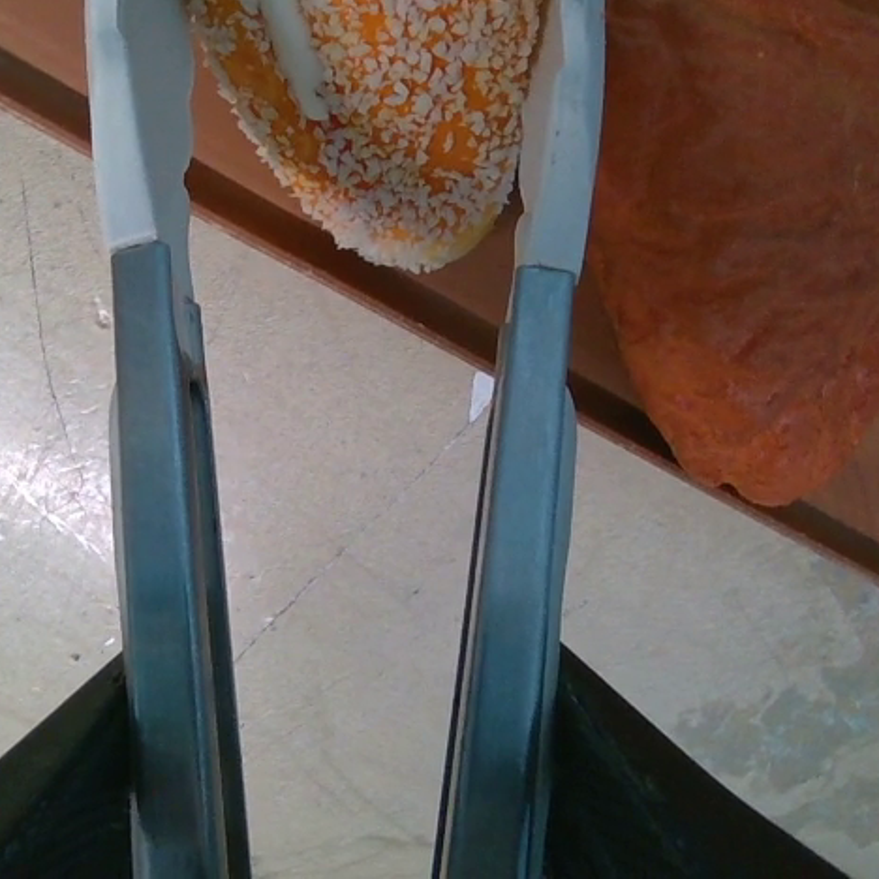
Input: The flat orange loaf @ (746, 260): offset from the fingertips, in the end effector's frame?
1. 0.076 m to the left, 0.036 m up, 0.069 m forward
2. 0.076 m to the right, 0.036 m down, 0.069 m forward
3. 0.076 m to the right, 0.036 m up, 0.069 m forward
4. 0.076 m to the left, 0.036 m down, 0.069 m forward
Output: 3
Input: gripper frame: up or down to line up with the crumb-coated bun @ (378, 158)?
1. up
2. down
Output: 1
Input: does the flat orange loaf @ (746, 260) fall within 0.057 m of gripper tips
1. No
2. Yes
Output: 1
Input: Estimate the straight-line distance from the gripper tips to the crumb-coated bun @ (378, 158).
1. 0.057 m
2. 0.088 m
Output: 2
